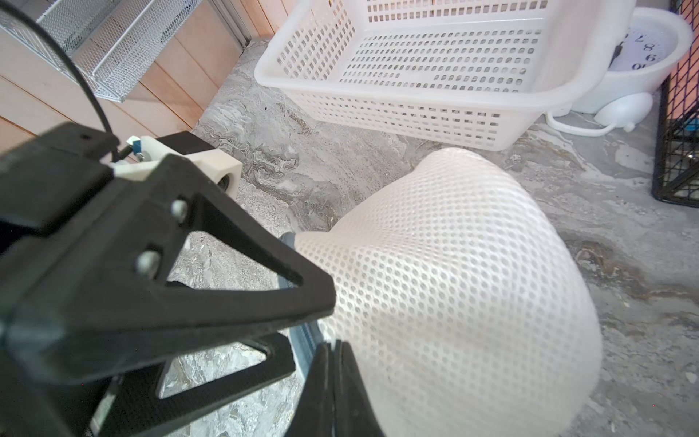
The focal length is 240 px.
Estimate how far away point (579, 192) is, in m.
0.23
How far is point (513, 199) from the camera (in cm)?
11.5
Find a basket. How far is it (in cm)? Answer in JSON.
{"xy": [452, 71], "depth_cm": 33.3}
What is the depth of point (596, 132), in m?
0.24
